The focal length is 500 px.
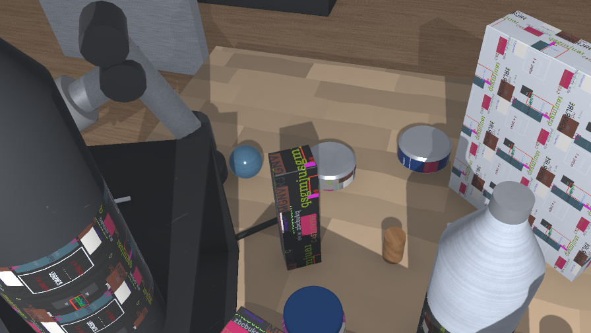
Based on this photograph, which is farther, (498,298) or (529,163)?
(529,163)

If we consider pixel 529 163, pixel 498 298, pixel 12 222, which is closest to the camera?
pixel 12 222

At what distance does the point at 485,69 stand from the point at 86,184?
0.503m

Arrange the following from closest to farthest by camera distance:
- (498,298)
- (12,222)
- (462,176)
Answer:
(12,222)
(498,298)
(462,176)

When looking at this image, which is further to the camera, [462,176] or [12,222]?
[462,176]

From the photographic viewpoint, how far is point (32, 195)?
9.89 inches

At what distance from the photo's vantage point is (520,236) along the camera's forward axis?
1.262 feet

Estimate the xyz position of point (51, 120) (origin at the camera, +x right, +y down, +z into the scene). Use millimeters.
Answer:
(-122, -23, 250)

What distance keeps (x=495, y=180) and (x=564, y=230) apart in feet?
0.350

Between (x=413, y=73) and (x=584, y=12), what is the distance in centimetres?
168.3

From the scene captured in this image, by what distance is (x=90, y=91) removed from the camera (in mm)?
643

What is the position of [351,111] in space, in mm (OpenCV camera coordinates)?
(104, -101, 929)

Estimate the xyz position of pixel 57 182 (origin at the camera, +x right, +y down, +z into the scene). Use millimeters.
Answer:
(-124, 8, 260)

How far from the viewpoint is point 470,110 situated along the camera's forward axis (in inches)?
26.46

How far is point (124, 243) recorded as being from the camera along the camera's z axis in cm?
33.6

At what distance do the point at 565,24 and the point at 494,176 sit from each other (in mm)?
1832

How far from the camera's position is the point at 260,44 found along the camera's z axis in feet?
7.214

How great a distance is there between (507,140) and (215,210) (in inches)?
15.27

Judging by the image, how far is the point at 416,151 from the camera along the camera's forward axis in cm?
79.9

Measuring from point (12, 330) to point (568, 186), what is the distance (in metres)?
0.600

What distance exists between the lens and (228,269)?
703mm

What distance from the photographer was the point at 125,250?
0.336m

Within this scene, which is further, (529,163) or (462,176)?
(462,176)
